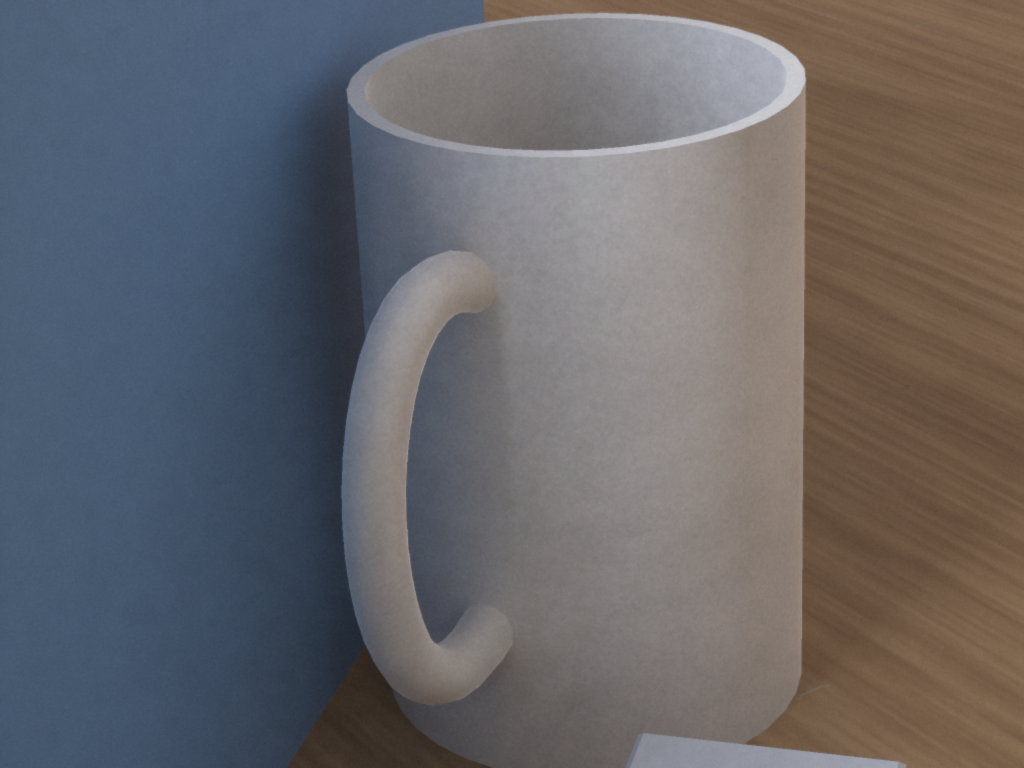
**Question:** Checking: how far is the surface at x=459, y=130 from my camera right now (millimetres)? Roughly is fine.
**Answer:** about 448 millimeters

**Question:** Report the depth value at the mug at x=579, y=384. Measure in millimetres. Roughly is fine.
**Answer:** about 396 millimeters

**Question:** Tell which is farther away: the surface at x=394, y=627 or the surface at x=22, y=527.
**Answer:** the surface at x=394, y=627

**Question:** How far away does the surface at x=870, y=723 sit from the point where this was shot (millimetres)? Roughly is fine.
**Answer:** about 440 millimeters

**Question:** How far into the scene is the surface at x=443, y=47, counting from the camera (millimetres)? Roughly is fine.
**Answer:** about 440 millimeters

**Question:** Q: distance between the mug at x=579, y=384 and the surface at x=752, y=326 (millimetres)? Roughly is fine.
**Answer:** about 31 millimeters

